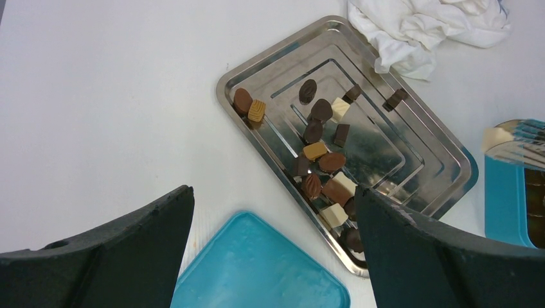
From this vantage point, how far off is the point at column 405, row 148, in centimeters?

41.6 centimeters

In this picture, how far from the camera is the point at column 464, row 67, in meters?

0.470 meters

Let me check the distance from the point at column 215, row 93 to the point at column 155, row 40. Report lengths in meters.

0.129 meters

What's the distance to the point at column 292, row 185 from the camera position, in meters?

0.375 meters

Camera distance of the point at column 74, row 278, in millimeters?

60 millimeters

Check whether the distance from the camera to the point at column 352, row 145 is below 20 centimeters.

Nope

